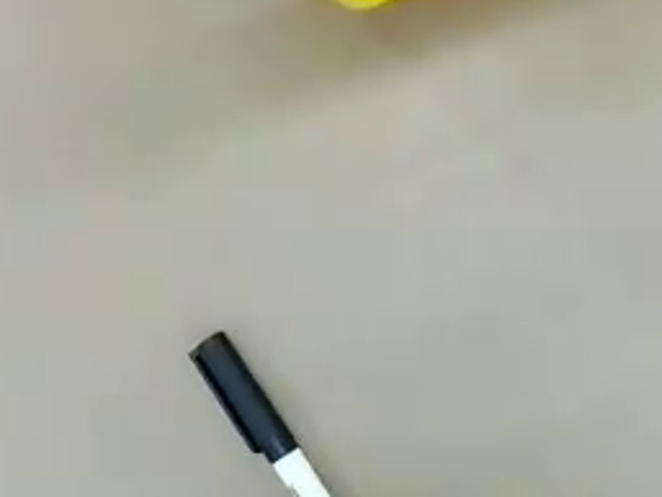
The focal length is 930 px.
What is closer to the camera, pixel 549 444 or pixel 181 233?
pixel 549 444

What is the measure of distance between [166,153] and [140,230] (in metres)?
0.030

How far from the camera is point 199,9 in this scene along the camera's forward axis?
34.7 cm

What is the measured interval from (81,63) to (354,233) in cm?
12.7

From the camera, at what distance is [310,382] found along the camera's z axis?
33.0 cm

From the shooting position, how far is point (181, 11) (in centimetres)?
34.8

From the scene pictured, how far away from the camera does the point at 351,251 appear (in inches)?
13.04

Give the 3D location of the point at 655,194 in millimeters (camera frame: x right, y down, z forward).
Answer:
(114, -20, 317)

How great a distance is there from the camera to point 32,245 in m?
0.350

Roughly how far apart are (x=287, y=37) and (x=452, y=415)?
0.493 feet

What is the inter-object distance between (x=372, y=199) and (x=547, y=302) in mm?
72

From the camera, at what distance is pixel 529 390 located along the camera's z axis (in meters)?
0.318

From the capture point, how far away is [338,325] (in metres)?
0.330

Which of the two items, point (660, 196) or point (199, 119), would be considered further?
point (199, 119)

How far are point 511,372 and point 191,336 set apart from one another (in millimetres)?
116

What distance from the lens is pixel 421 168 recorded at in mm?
330

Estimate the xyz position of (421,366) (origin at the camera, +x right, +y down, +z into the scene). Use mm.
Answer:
(32, 41, 324)

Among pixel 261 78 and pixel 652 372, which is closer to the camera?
pixel 652 372

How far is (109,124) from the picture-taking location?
34.9cm

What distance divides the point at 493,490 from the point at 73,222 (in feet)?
0.607

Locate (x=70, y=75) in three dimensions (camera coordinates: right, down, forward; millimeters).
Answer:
(-102, -69, 353)
